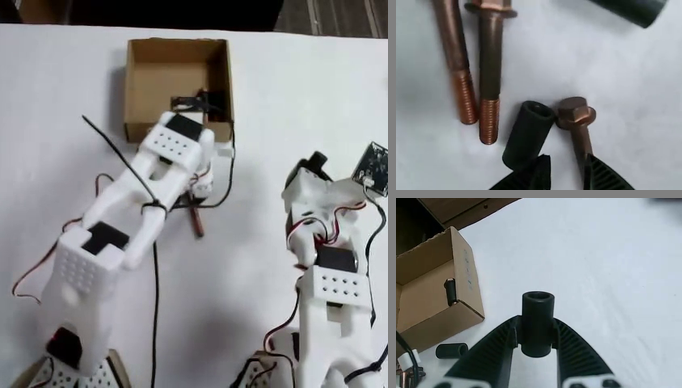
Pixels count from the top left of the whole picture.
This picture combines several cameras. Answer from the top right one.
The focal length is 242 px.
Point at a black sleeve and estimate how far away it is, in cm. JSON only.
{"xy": [528, 134], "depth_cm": 12.5}
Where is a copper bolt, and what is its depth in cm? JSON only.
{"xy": [575, 115], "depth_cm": 12.7}
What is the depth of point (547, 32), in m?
0.118
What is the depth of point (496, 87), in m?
0.121
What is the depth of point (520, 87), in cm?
12.9
